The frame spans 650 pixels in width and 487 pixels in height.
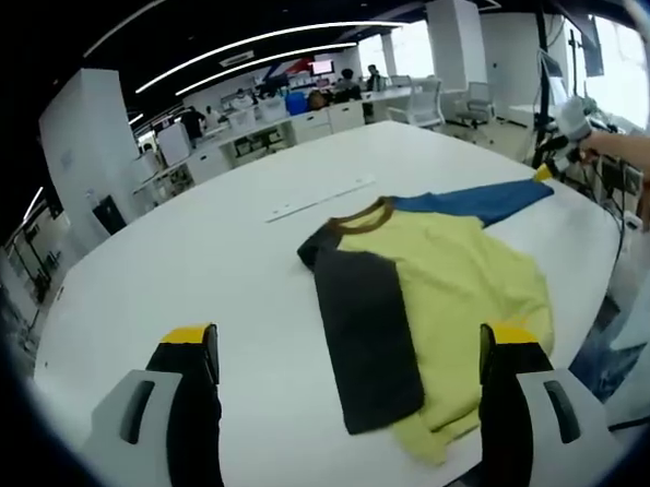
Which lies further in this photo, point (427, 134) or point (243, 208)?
point (427, 134)

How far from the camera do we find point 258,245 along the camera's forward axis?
0.478 meters

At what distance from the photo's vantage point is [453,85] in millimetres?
2983

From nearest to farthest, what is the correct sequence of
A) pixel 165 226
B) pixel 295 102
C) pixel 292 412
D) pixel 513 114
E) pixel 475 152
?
pixel 292 412 < pixel 475 152 < pixel 165 226 < pixel 295 102 < pixel 513 114

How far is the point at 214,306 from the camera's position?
1.208 ft

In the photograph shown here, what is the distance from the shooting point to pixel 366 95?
7.689 feet

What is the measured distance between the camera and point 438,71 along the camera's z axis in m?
3.152

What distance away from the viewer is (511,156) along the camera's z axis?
2.079 metres

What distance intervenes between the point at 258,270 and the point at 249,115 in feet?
7.043

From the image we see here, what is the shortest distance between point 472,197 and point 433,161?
0.758 ft

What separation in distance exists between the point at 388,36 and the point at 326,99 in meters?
5.525

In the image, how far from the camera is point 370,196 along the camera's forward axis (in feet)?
1.718

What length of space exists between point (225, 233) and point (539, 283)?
0.655m

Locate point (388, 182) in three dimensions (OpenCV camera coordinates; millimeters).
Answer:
(159, -152, 553)

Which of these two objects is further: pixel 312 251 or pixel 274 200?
pixel 274 200

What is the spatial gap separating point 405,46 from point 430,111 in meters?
4.789

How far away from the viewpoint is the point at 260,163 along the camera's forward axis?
942mm

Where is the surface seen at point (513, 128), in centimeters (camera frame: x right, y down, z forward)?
(361.6, -219.2, 291.6)

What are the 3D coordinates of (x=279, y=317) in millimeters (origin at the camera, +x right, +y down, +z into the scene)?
(-69, 109, 326)

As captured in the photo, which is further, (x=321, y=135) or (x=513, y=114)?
(x=513, y=114)

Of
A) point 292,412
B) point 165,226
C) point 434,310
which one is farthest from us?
point 165,226

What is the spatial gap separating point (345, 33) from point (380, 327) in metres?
7.761

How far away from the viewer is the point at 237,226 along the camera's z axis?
56.1 cm
